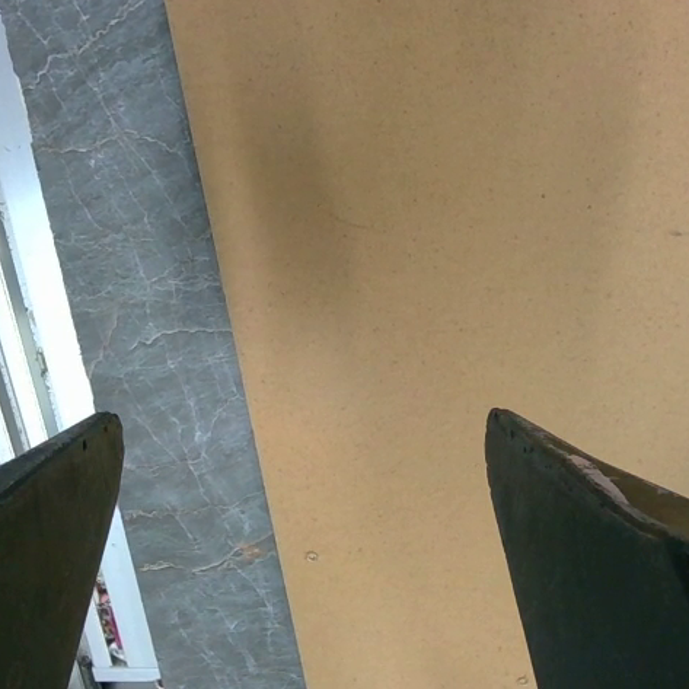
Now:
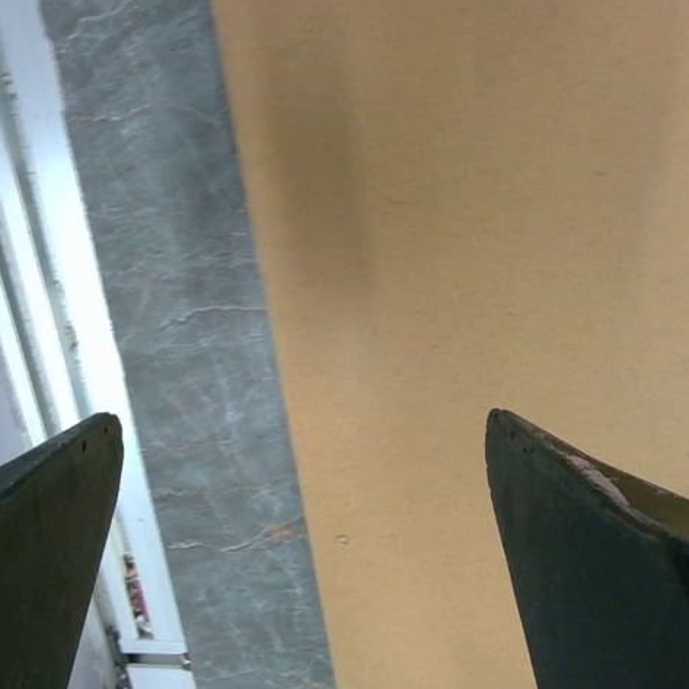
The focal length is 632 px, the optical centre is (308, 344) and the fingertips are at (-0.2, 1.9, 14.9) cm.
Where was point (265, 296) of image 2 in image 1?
[230, 317]
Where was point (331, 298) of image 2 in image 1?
[295, 318]
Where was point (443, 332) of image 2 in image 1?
[401, 349]
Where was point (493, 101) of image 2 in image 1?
[438, 129]
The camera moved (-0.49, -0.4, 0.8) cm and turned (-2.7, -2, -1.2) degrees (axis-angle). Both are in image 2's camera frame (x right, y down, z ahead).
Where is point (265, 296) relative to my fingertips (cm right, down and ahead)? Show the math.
In image 1: (230, 317)
Lens distortion: small
Corrected for the turn = (230, 317) rotated by (2.7, 2, 1.2) degrees = (253, 286)
Parallax in x = 253 - 265 = -12 px
Pixels from centre = 253 - 308 = -55 px
Depth = (focal length · move right - pixels from centre · move ahead) / parallax = (632 · (-0.49) - (-55) · 0.8) / (-12) = (-309.68 - (-44)) / (-12) = -265.68 / (-12) = 22.1 cm
Right of the camera = (x - centre x) · depth / focal length = (265 - 308) · 22.1 / 632 = -1.5 cm
Down from the camera = (y - centre y) · depth / focal length = (296 - 344) · 22.1 / 632 = -1.7 cm
From the fingertips = (right, down, depth) - fingertips = (-1.5, -1.7, 22.1) - (-0.2, 1.9, 14.9) = (-1.3, -3.6, 7.2) cm
If I closed now, would that point be between the fingertips? no
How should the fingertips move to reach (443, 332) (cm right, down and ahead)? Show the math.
In image 1: (401, 349)
Lens distortion: small
Corrected for the turn = (401, 349) rotated by (2.7, 2, 1.2) degrees = (424, 321)
Parallax in x = 424 - 443 = -19 px
Pixels from centre = 424 - 308 = 116 px
Depth = (focal length · move right - pixels from centre · move ahead) / parallax = (632 · (-0.49) - 116 · 0.8) / (-19) = (-309.68 - 92.8) / (-19) = -402.48 / (-19) = 21.2 cm
Right of the camera = (x - centre x) · depth / focal length = (443 - 308) · 21.2 / 632 = 4.5 cm
Down from the camera = (y - centre y) · depth / focal length = (332 - 344) · 21.2 / 632 = -0.4 cm
From the fingertips = (right, down, depth) - fingertips = (4.5, -0.4, 21.2) - (-0.2, 1.9, 14.9) = (4.7, -2.3, 6.3) cm
If I closed now, would that point be between the fingertips? no
